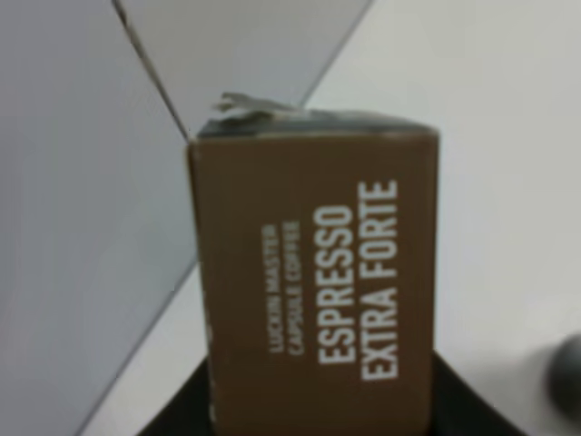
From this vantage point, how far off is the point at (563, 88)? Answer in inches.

It's about 16.8 inches away.

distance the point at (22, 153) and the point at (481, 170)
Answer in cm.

It's about 31.2 centimetres.

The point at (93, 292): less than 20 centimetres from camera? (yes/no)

No.

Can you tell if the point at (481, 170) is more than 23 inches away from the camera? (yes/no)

No.

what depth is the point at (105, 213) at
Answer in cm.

Depth: 27.3 centimetres.

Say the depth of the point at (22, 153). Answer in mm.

About 210 millimetres from the camera.

